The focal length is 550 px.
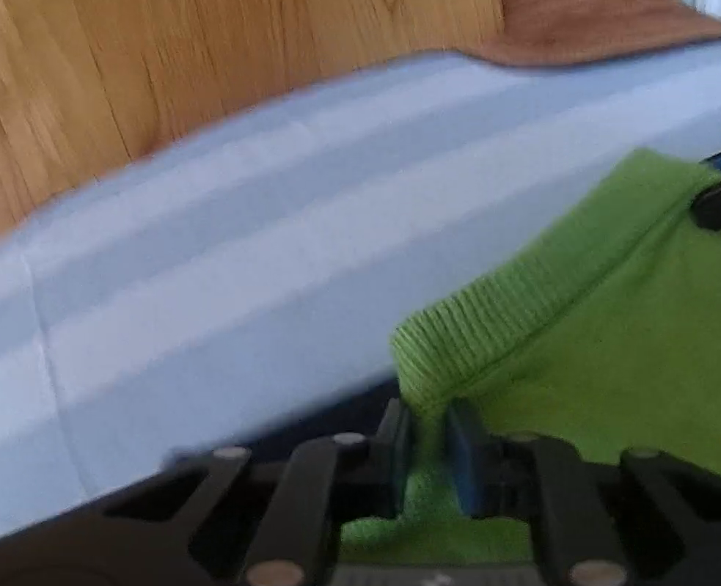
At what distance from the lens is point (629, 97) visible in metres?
0.359

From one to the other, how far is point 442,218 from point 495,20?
28.8cm

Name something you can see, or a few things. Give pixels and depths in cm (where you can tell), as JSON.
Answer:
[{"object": "pale blue sheet", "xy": [188, 251], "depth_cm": 29.8}, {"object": "green knit garment", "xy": [702, 325]}]

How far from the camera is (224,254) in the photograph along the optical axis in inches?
11.41

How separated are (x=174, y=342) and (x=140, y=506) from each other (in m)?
0.178

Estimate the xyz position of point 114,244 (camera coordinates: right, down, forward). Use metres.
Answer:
(-0.155, -0.029, 0.318)

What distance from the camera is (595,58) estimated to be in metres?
0.407

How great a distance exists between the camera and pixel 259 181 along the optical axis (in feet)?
1.116

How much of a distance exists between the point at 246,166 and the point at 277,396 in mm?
192

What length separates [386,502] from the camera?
0.321 feet

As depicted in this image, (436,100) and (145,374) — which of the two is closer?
(145,374)

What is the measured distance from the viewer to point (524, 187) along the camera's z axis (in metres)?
0.295

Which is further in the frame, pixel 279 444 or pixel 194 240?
pixel 194 240

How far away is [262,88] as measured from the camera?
0.427 metres

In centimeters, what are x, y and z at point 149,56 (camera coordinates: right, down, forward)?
(-16.6, -17.7, 37.0)

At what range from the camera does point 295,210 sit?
0.309 meters

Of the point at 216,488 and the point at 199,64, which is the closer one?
the point at 216,488

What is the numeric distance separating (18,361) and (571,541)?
0.949 feet
